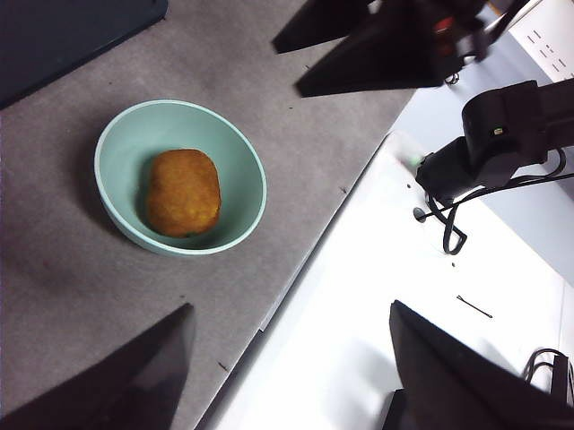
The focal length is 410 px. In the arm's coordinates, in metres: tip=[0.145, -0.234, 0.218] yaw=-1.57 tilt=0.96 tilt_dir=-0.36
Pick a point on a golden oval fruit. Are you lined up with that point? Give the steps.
Golden oval fruit: at (183, 192)
Spot straight below the gripper: (165, 388)
Error right in the picture ≈ -0.016 m, after correcting for the viewing angle (in raw pixels, the point is right of the landing spot)
Error up in the picture ≈ 0.123 m
Picture right, in the arm's axes = (cos(yaw), sin(yaw)) = (cos(-1.57), sin(-1.57)) = (0.001, -1.000)
Picture up, in the arm's axes = (-sin(yaw), cos(yaw)) = (1.000, 0.001)
Move = error right × picture right + error up × picture up = -0.016 × (0.001, -1.000) + 0.123 × (1.000, 0.001) = (0.123, 0.016) m
New position = tip + move = (0.145, -0.234) + (0.123, 0.016) = (0.268, -0.218) m
Distance to move = √(0.123² + 0.016²) = 0.124 m
Lined up (within 0.02 m)? 0.124 ≥ 0.02, so no
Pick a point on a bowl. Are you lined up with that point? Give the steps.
Bowl: at (236, 162)
Spot straight below the gripper: (165, 388)
Error right in the picture ≈ 0.022 m
Error up in the picture ≈ 0.165 m
Picture right, in the arm's axes = (cos(yaw), sin(yaw)) = (cos(-1.57), sin(-1.57)) = (0.001, -1.000)
Picture up, in the arm's axes = (-sin(yaw), cos(yaw)) = (1.000, 0.001)
Move = error right × picture right + error up × picture up = 0.022 × (0.001, -1.000) + 0.165 × (1.000, 0.001) = (0.165, -0.022) m
New position = tip + move = (0.145, -0.234) + (0.165, -0.022) = (0.310, -0.256) m
Distance to move = √(0.165² + (-0.022)²) = 0.166 m
Lined up (within 0.02 m)? 0.166 ≥ 0.02, so no
